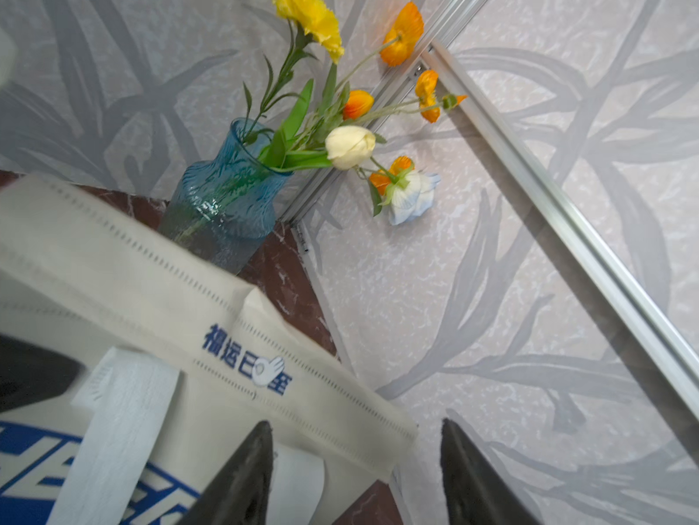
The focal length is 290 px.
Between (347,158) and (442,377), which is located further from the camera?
(442,377)

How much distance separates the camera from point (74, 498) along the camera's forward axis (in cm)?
11.5

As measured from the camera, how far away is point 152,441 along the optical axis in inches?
4.94

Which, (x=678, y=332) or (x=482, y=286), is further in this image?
(x=482, y=286)

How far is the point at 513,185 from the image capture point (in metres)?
0.396

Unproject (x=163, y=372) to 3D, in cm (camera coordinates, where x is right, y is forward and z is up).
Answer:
(-8.1, 13.0, -4.5)

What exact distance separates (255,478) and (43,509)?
12.5cm

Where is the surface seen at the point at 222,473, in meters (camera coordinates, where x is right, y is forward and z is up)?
(-0.031, 0.072, -0.048)

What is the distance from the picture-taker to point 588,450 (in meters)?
0.336

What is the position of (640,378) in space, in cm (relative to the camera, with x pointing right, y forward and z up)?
(31.4, 31.0, -11.7)

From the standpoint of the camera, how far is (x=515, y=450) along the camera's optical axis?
383mm

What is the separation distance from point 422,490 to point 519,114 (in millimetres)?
535

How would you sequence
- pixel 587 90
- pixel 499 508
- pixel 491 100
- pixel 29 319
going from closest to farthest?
pixel 499 508, pixel 29 319, pixel 587 90, pixel 491 100

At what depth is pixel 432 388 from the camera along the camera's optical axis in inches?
18.02

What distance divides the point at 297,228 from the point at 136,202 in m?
0.298

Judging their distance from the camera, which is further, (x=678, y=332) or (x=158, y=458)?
(x=678, y=332)

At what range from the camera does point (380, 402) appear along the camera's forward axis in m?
0.153

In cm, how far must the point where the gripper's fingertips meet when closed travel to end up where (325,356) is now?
5.0

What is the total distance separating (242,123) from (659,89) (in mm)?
455

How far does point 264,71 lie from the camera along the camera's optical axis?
41.3 cm

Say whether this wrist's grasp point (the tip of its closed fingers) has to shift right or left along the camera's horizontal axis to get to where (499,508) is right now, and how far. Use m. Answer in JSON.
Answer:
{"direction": "right", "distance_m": 0.029}

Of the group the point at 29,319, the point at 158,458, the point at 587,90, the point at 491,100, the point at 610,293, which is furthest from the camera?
the point at 491,100

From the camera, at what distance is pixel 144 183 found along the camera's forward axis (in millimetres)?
472

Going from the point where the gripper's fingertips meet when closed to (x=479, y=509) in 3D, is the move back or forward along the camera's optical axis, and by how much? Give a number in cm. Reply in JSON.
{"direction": "back", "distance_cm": 3.0}

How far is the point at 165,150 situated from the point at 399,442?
1.588 ft

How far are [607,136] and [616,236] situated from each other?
0.108m

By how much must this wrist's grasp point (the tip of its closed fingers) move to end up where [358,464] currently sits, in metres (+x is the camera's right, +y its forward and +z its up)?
(0.002, 0.058, -0.047)
